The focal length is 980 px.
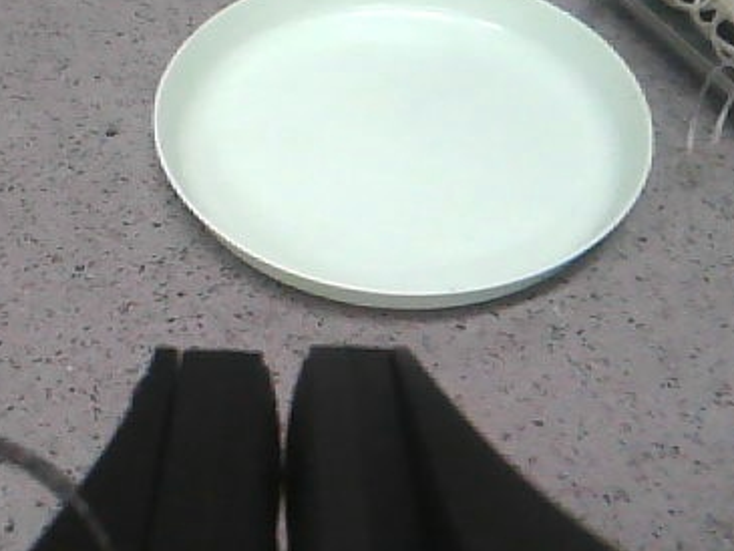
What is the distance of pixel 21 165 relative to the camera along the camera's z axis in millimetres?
369

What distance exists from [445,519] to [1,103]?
35.9 centimetres

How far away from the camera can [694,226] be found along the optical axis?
364 mm

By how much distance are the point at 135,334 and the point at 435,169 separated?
13.0 centimetres

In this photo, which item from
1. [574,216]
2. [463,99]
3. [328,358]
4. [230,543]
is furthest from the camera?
[463,99]

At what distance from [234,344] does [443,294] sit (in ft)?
0.227

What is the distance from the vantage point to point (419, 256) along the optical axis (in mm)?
346

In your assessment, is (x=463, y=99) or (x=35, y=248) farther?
(x=463, y=99)

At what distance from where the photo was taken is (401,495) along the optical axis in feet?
0.307

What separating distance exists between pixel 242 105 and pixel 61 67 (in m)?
0.084

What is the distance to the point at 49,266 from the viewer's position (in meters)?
0.338

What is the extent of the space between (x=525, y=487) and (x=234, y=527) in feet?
0.082

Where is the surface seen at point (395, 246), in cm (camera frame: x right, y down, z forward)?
(1.0, -1.0, 34.9)

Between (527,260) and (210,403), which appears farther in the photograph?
(527,260)

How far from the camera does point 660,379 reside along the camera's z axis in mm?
321

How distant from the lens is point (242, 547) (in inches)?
3.29

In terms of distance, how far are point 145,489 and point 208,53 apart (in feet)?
1.105

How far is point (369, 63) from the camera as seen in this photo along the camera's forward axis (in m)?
0.416

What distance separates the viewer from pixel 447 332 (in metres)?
0.327

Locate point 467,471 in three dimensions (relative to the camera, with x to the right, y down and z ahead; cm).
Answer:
(0.9, 1.7, 9.0)

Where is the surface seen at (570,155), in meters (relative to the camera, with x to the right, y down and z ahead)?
(0.077, -0.046, 0.383)

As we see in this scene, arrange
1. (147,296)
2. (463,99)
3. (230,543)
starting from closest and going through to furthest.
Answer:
(230,543)
(147,296)
(463,99)

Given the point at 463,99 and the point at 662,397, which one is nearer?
the point at 662,397
